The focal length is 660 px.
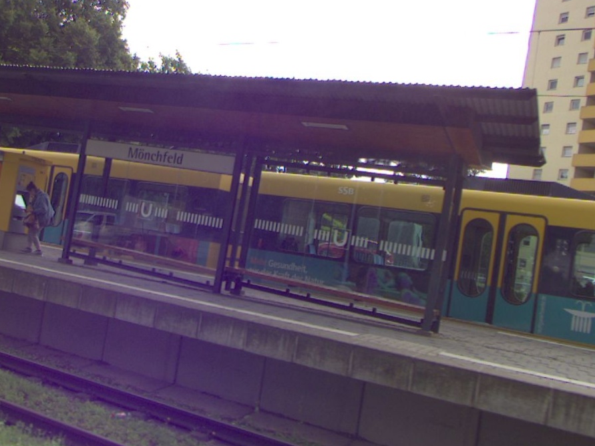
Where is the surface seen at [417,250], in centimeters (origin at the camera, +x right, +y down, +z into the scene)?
(177, 40, 1064)

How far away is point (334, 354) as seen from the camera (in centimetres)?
708

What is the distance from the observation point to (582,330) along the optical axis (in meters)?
12.5

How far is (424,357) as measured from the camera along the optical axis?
6.89 m

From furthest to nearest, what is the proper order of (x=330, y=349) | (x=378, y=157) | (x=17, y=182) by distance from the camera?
(x=17, y=182), (x=378, y=157), (x=330, y=349)

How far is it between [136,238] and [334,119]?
8.24 metres

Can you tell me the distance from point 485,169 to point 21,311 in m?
7.66

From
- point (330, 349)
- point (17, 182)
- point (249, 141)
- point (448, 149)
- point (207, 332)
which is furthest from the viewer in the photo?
point (17, 182)

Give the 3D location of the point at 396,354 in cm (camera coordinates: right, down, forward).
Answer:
(94, 126, 687)

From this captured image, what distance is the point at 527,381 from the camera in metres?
6.54

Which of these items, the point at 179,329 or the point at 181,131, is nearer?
the point at 179,329

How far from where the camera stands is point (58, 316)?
923cm

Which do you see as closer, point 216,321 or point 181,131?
point 216,321

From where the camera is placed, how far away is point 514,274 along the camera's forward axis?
50.6 ft

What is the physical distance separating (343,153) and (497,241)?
417 cm

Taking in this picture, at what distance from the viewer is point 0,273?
8.81 m

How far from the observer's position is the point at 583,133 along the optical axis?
281 feet

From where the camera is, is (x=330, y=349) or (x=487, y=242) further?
(x=487, y=242)

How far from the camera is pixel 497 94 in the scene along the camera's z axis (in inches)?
309

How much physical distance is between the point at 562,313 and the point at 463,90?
617cm

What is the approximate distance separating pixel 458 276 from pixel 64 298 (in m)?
7.78

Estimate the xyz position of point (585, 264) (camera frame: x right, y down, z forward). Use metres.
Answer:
(4.88, 0.69, 12.63)

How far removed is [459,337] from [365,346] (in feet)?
11.8
